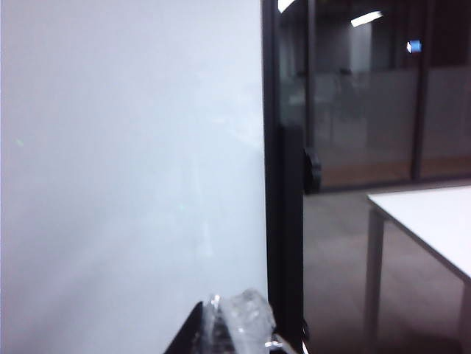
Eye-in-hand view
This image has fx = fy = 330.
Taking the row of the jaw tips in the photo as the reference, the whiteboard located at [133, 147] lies above it.
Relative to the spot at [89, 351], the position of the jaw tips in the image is higher.
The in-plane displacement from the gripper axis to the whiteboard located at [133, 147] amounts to 96 millimeters to the left and 61 millimeters down.
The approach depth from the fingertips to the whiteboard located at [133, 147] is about 220 millimeters.
